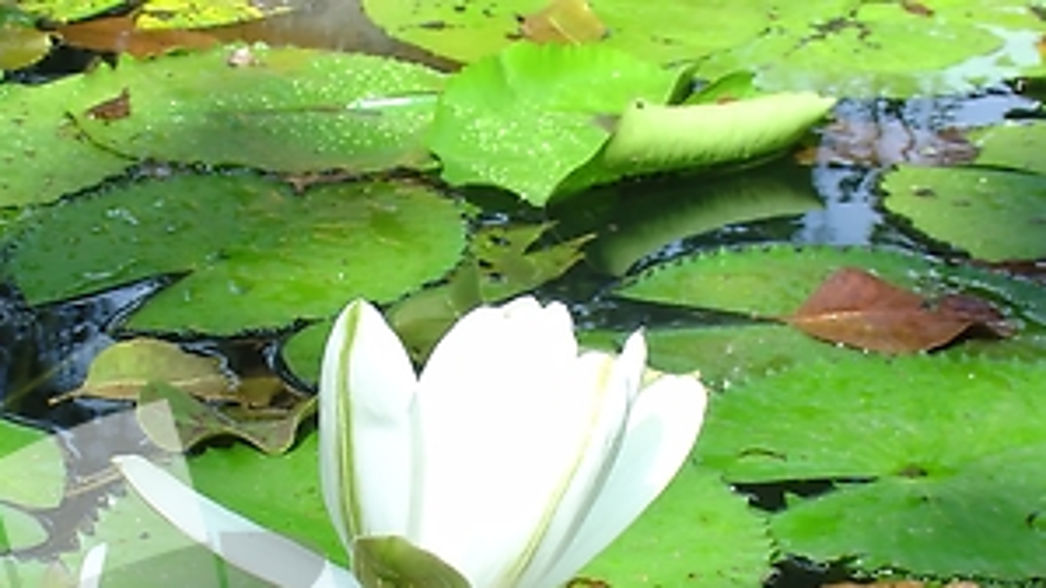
Comparing the floating leaf at x=904, y=271 with the white water lily at x=477, y=488, the object at greater depth is the floating leaf.
Comparing point x=557, y=75 with point x=211, y=334, the object at greater depth is point x=557, y=75.
The camera sees point x=879, y=218 at a depth of 94.6 cm.
distance from point x=879, y=218 to the floating leaf at x=904, y=271 is roughly 8.0 cm
A straight line from point x=201, y=96 to the white water lily at x=477, y=488 would be 61.7 cm long.
The scene depth at point x=201, y=96 is 106.3 cm.
